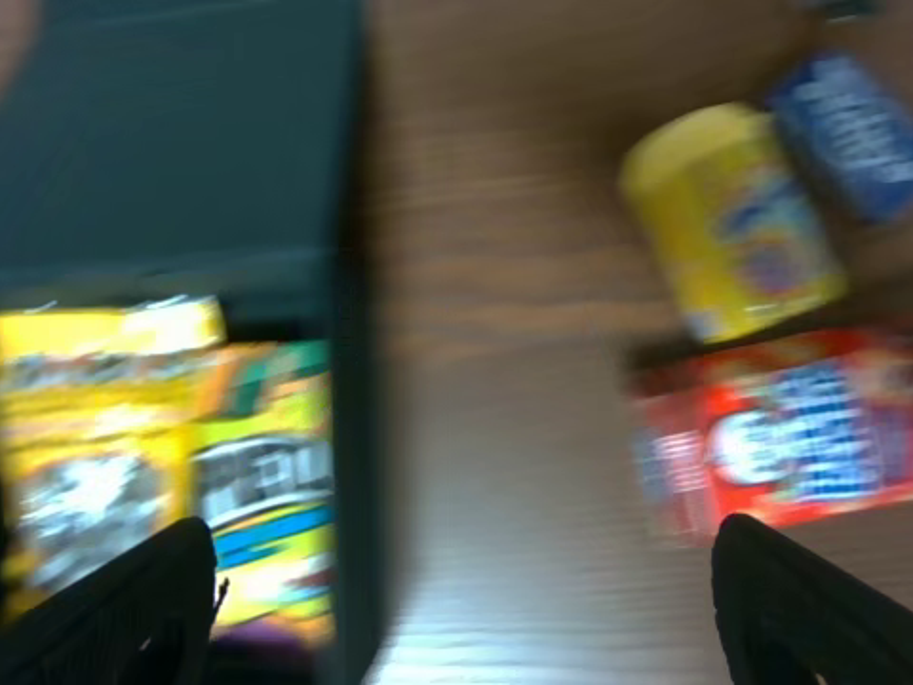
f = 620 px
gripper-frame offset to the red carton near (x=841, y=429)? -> 15.5 centimetres right; 6.4 centimetres down; 13.9 centimetres forward.
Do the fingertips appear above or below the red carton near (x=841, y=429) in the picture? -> Below.
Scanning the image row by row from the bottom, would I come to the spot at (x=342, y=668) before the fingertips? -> Yes.
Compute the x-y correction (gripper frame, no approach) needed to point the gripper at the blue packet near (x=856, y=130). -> 18.0 centimetres right; 4.3 centimetres up.
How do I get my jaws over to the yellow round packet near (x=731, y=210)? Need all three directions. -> 11.1 centimetres right; 1.6 centimetres up; 17.8 centimetres forward.
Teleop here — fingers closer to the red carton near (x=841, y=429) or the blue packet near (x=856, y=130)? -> The red carton.
